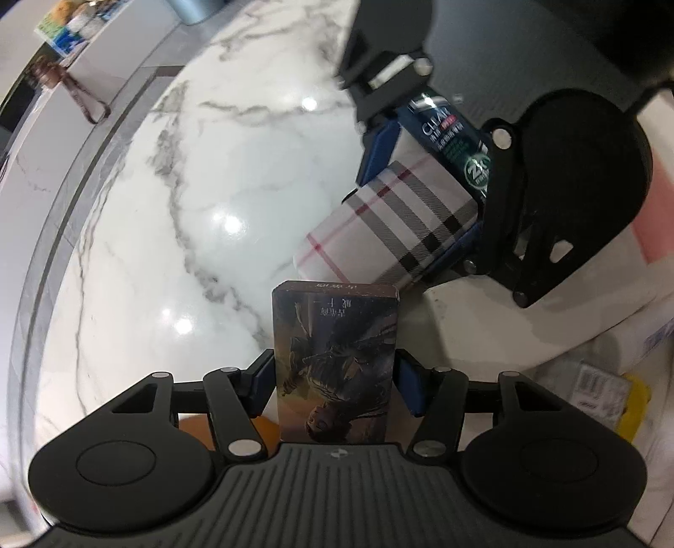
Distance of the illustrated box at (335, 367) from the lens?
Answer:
About 12.6 centimeters.
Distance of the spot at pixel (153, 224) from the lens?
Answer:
About 22.1 centimeters.
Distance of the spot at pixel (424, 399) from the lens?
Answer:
About 10.2 centimeters.
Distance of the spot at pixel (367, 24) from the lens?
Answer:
About 9.3 centimeters.
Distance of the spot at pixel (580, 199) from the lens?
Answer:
About 6.9 centimeters.
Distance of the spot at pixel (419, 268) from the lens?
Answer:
About 15.6 centimeters.
